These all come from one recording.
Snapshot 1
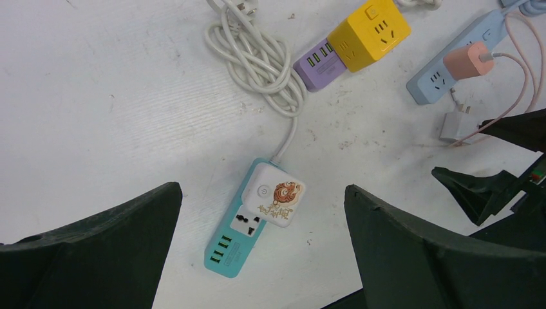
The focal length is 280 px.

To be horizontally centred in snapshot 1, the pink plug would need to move left.
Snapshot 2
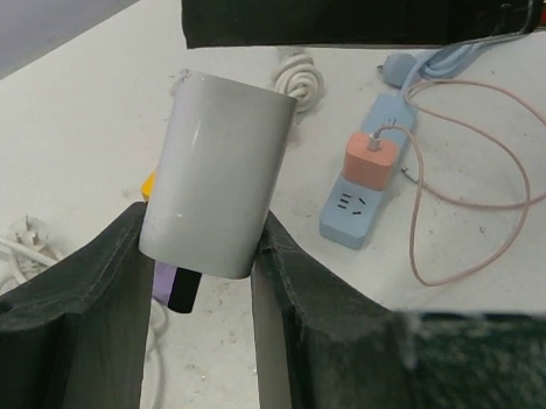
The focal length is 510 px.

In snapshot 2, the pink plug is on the right.
